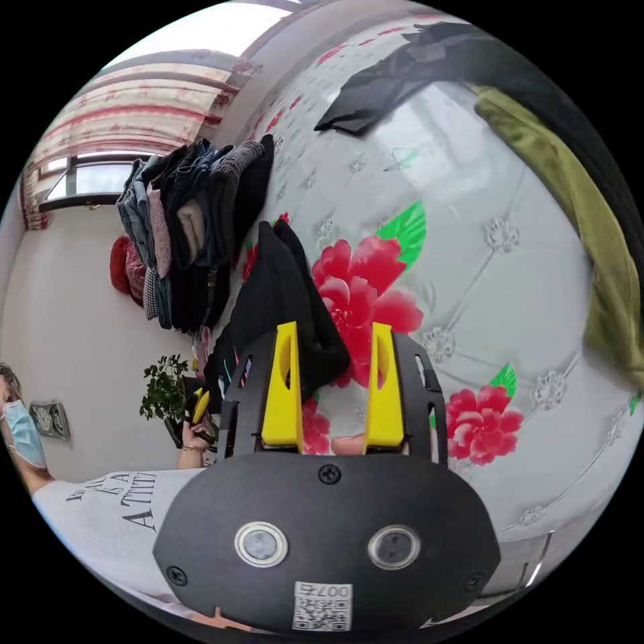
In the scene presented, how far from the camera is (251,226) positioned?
1.630 ft

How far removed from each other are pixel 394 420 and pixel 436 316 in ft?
0.406

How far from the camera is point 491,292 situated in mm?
116

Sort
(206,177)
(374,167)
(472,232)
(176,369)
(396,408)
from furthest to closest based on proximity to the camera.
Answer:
(176,369) > (206,177) > (374,167) > (472,232) > (396,408)

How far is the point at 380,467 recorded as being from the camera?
4.5cm

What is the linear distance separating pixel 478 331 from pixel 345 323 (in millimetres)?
148

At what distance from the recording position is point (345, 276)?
0.232 metres

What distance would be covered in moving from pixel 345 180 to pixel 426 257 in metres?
0.185

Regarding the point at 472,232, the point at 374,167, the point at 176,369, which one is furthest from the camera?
the point at 176,369

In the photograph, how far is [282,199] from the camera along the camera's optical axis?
367mm

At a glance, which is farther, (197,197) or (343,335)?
(197,197)

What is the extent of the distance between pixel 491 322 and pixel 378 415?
0.130m

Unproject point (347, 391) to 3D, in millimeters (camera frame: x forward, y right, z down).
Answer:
(226, 29, 78)

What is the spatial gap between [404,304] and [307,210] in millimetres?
246

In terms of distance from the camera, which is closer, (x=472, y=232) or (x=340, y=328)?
(x=472, y=232)

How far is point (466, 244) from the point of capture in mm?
128

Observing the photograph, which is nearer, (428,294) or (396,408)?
(396,408)

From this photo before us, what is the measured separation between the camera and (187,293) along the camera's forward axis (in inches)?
22.82

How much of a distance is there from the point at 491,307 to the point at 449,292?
0.040 m

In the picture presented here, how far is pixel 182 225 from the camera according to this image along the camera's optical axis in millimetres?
387

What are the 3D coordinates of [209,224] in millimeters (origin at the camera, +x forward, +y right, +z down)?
(442, -334, -303)

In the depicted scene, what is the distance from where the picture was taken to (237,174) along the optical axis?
322 mm

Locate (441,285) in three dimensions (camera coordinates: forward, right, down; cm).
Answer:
(14.8, 10.6, -3.8)
